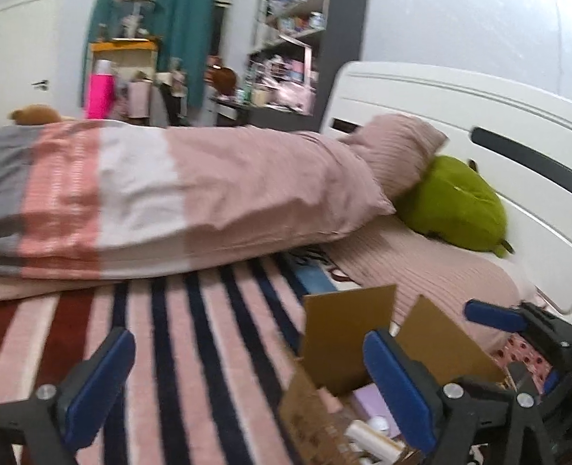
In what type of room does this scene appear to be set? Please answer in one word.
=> Bedroom
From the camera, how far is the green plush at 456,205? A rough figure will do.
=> 65 cm
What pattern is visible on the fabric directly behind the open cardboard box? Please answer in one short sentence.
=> The fabric has dark and pale pink stripes.
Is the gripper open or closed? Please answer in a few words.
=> The gripper is open.
